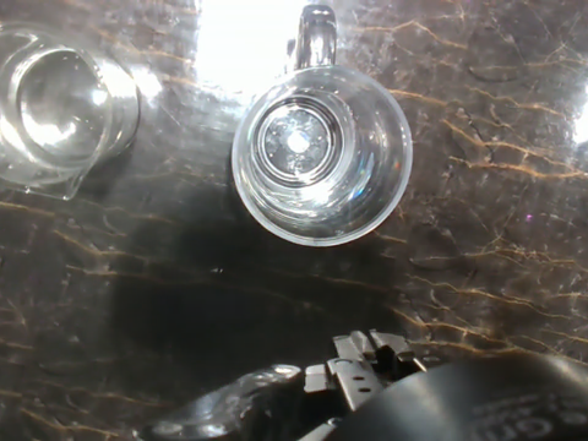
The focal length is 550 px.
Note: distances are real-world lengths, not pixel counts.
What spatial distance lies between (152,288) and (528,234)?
0.294 m

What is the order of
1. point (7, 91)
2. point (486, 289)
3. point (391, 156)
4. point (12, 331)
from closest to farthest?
point (391, 156)
point (7, 91)
point (12, 331)
point (486, 289)

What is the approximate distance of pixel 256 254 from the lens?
16.59 inches

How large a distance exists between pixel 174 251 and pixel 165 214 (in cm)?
2.9

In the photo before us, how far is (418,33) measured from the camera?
400 millimetres

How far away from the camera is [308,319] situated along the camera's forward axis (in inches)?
17.20

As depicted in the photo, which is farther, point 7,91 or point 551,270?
point 551,270

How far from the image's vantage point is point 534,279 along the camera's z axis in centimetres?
44.9

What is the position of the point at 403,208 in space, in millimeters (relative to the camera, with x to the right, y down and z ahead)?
(83, -9, 426)

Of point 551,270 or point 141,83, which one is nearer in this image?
point 141,83

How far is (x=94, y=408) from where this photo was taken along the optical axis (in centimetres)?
43.5

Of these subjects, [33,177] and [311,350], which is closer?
[33,177]

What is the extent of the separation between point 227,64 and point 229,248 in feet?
0.439

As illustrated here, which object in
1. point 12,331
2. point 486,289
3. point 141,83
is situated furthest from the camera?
point 486,289

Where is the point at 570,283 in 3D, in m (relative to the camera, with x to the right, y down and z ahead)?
(0.220, 0.050, 0.453)

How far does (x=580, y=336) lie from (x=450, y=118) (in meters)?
0.212

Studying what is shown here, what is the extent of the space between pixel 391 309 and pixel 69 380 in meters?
0.259

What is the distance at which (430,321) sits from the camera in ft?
1.469

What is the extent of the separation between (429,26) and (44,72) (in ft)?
0.886

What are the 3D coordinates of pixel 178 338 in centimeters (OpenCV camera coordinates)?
(-9.0, 9.2, 42.9)

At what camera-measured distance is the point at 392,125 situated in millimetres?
287

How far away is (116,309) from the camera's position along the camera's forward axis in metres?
0.419

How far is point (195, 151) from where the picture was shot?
0.400 meters
